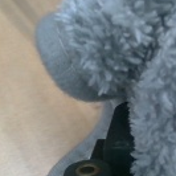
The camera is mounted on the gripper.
1. What is the distance between the point at (11, 111) and the point at (147, 102), measured point to point? Report lengths in cm.
10.5 centimeters
2. For this photo, is the point at (147, 102) or the point at (7, 101) closer to the camera?
the point at (147, 102)
3. What's the camera depth reading for the point at (171, 109)? Report lengths in cm.
6.5 centimeters
4. Could you tell me how far apart the point at (171, 109) and the point at (165, 95) really are? Report lengths in cm.
0.3 centimeters
5. Okay, the point at (24, 165) versus the point at (165, 95): which one's closer to the camera?
the point at (165, 95)
6. Depth estimate for the point at (11, 111), please. Report lengths in cm.
16.0 centimeters
7. Distance between the point at (82, 111) and the point at (24, 165) please
Report lengths in cm.
3.7 centimeters
8. Estimate how far from the lens the point at (82, 111) is. Report lengths in cm.
14.7 centimeters
